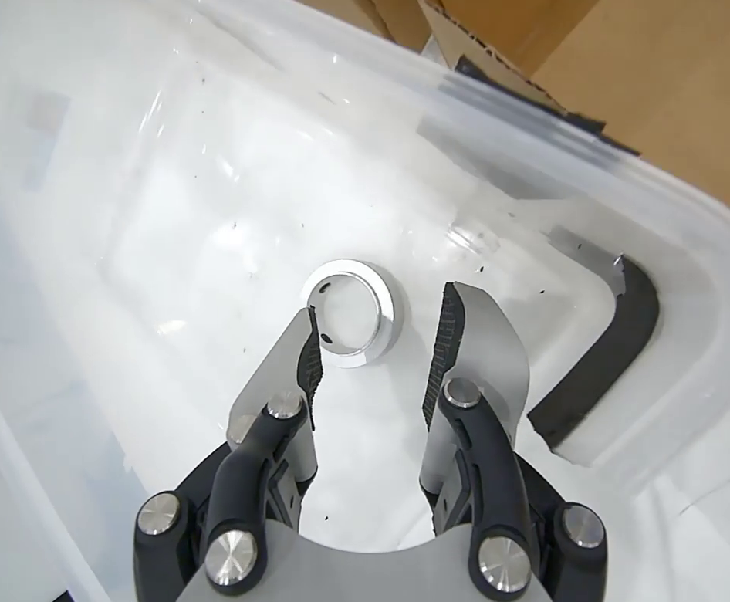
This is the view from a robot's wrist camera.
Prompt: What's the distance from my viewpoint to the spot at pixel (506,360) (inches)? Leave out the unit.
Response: 3.3

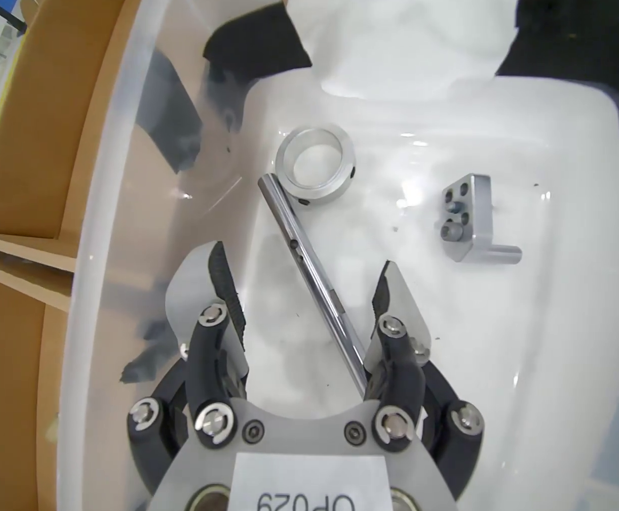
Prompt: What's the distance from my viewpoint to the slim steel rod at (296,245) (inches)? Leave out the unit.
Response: 5.9

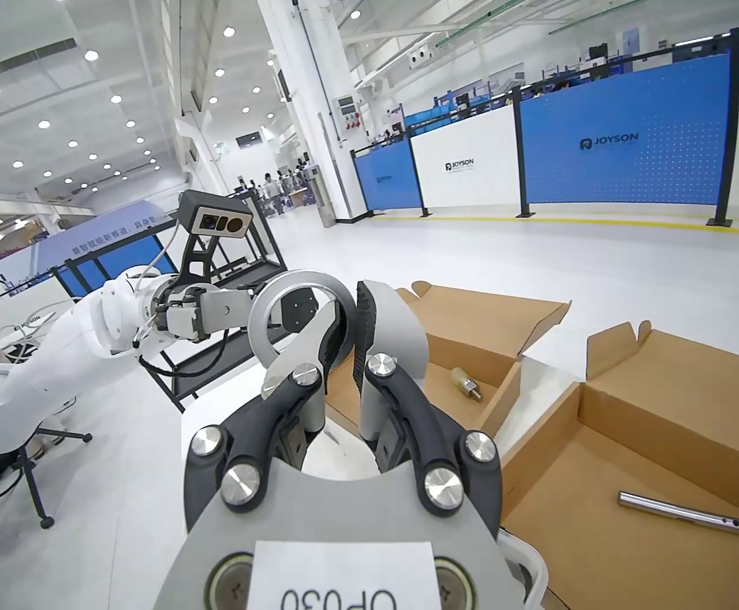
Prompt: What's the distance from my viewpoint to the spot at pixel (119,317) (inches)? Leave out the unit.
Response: 12.6

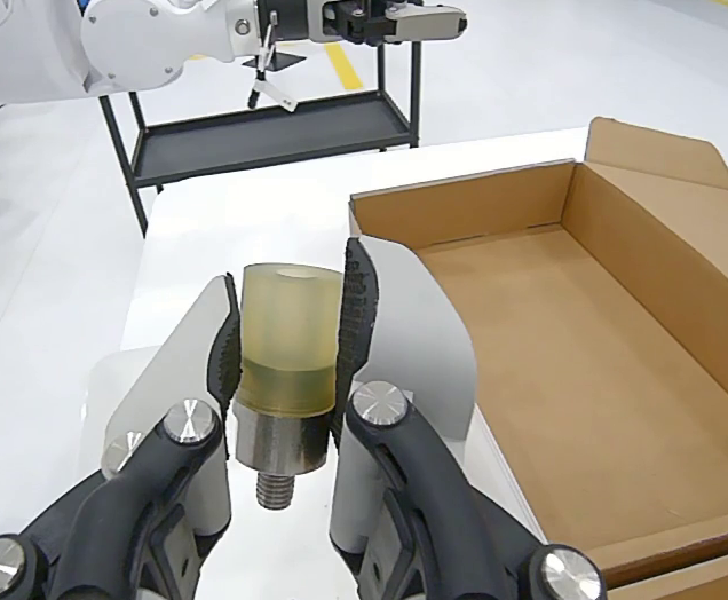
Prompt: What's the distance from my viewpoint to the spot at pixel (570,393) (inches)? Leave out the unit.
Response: 15.7

